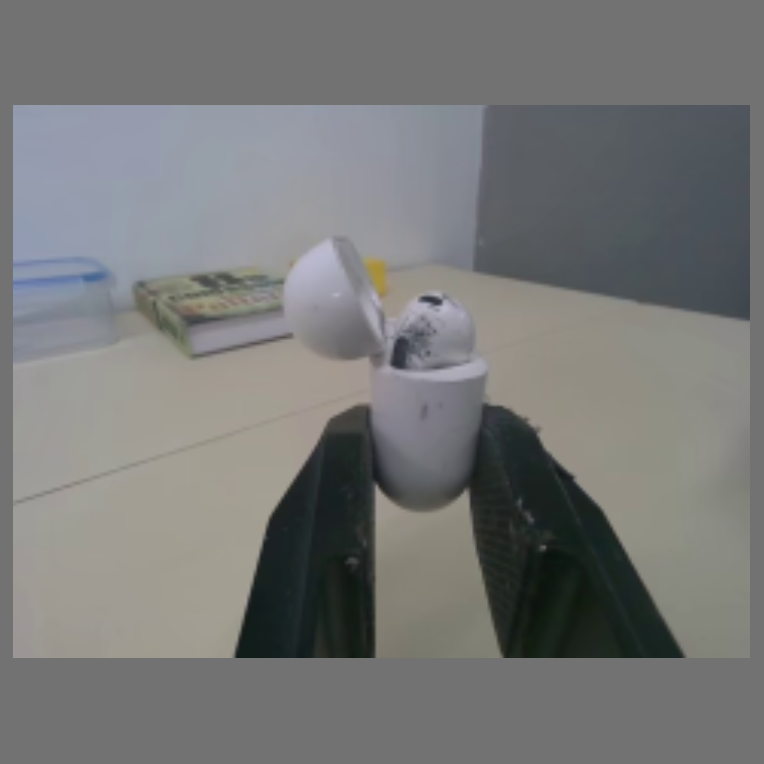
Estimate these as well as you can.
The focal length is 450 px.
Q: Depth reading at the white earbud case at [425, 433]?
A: 7.5cm
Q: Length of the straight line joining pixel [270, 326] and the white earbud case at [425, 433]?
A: 40.9cm
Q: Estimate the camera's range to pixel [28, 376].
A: 38.8cm
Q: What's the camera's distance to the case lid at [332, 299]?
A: 7.1cm
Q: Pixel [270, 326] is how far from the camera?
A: 46.0cm
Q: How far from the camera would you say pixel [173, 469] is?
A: 25.5cm
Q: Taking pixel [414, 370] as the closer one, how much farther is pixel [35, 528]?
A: 13.7cm
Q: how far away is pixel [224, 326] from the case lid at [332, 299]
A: 38.9cm
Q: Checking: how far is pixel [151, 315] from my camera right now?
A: 51.3cm
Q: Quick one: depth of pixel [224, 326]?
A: 42.9cm
